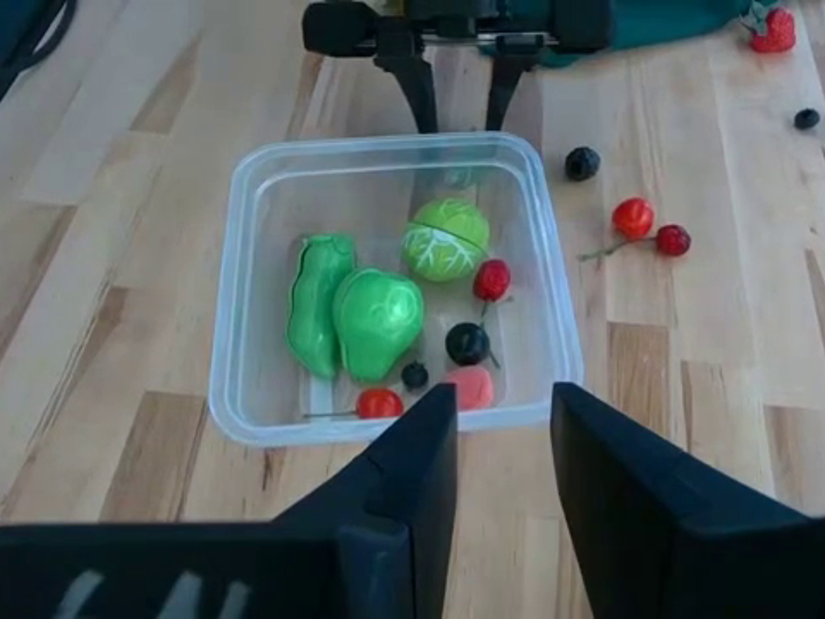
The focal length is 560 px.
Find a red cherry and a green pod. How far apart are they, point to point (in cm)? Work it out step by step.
Red cherry: pixel (377, 401), depth ≈ 30.0 cm
Green pod: pixel (329, 255), depth ≈ 32.0 cm
Gap across the image ≈ 8.6 cm
Depth gap = 32.0 − 30.0 = 2.0 cm
Straight-line distance = √(gap across the image² + depth gap²) = √(8.6² + 2.0²) = 8.8 cm
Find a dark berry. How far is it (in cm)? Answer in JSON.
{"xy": [583, 160], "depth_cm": 38.3}
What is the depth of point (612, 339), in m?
0.343
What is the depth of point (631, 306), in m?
0.353
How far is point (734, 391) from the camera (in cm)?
33.0
